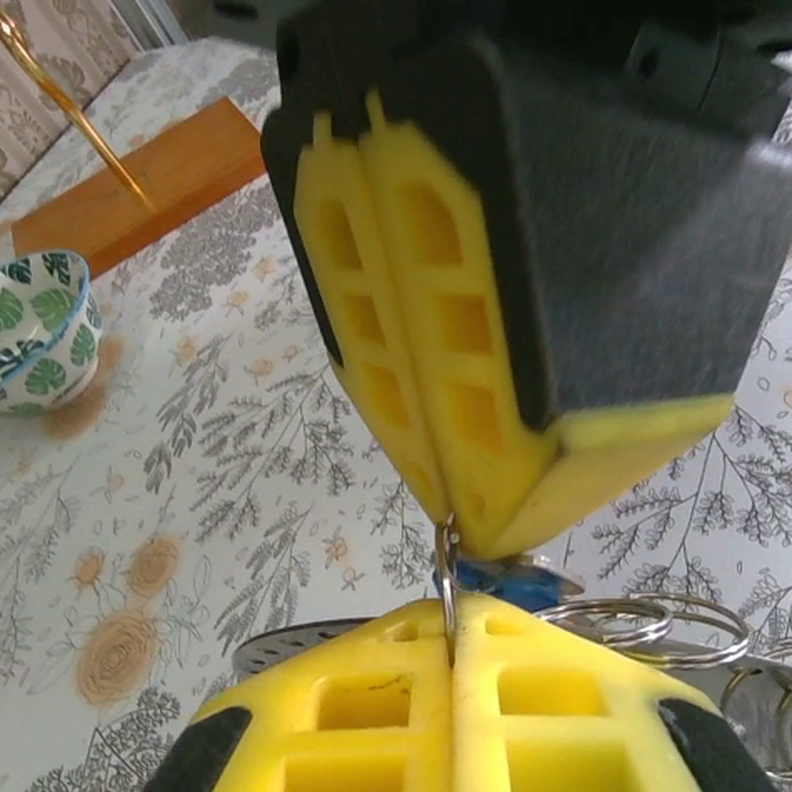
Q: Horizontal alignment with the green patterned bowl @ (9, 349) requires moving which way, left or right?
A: left
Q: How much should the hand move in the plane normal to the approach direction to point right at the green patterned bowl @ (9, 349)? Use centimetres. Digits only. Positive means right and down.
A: [-29.0, 8.8]
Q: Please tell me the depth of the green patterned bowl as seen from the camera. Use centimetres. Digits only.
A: 42.5
